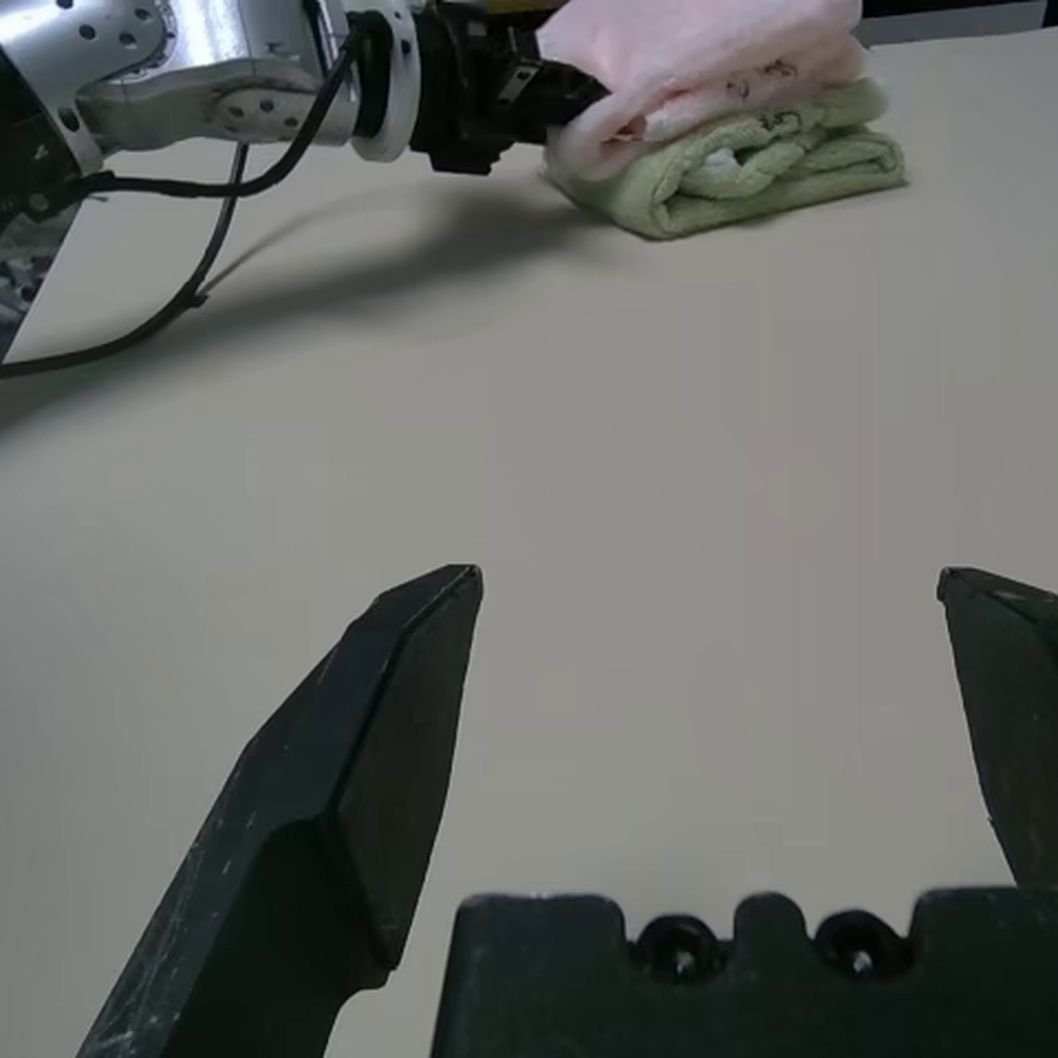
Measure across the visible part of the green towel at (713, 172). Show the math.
Real size ≈ 17.4 cm
Endpoints: (577, 204), (880, 133)
Size in pixels = √((880 - 577)² + (204 - 133)²) = 311 px
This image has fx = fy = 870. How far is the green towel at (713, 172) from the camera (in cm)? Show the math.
Distance from the camera = focal length × real size / size in pixels = 870 × 17.4 / 311 = 48.7 cm
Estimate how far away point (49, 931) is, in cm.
17.6
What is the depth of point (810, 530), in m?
0.266
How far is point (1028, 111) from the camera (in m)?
0.600
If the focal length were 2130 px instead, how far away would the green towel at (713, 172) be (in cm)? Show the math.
Distance from the camera = focal length × real size / size in pixels = 2130 × 17.4 / 311 = 119.2 cm
